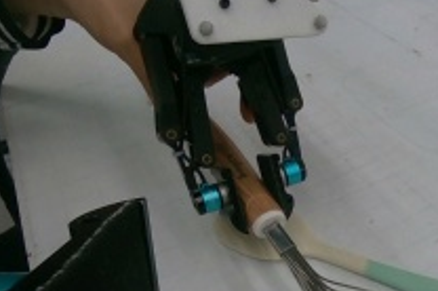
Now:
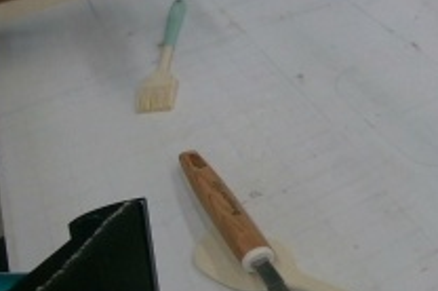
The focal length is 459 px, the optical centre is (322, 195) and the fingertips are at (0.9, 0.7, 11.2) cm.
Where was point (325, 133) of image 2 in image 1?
[335, 124]
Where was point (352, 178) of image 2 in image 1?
[364, 162]
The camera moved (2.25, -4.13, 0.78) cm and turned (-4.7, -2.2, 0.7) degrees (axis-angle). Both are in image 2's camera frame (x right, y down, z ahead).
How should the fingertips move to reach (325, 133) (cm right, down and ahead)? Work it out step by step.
Match in image 1: (335, 124)
Lens distortion: small
With the camera's turn undone = (335, 124) rotated by (4.7, 2.2, -0.7) degrees = (352, 84)
Parallax in y = 84 - 133 = -49 px
Pixels from centre = 84 - 195 = -111 px
Depth = (focal length * move down - pixels from centre * move ahead) / parallax = (459 * (-4.13) - (-111) * 0.78) / (-49) = (-1895.67 - (-86.58)) / (-49) = -1809.09 / (-49) = 36.9 cm
Right of the camera = (x - centre x) * depth / focal length = (325 - 322) * 36.9 / 459 = 0.2 cm
Down from the camera = (y - centre y) * depth / focal length = (133 - 195) * 36.9 / 459 = -5.0 cm
From the fingertips = (right, down, depth) - fingertips = (0.2, -5.0, 36.9) - (0.9, 0.7, 11.2) = (-0.7, -5.7, 25.7) cm
Is that point where the fingertips would close? no
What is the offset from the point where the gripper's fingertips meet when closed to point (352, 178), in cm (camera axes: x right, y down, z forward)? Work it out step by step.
Match in image 1: (364, 162)
Lens distortion: small
With the camera's turn undone = (364, 162) rotated by (4.7, 2.2, -0.7) degrees = (382, 123)
Parallax in y = 123 - 178 = -55 px
Pixels from centre = 123 - 195 = -72 px
Depth = (focal length * move down - pixels from centre * move ahead) / parallax = (459 * (-4.13) - (-72) * 0.78) / (-55) = (-1895.67 - (-56.16)) / (-55) = -1839.51 / (-55) = 33.4 cm
Right of the camera = (x - centre x) * depth / focal length = (352 - 322) * 33.4 / 459 = 2.2 cm
Down from the camera = (y - centre y) * depth / focal length = (178 - 195) * 33.4 / 459 = -1.2 cm
From the fingertips = (right, down, depth) - fingertips = (2.2, -1.2, 33.4) - (0.9, 0.7, 11.2) = (1.3, -1.9, 22.2) cm
Is that point where the fingertips would close? no
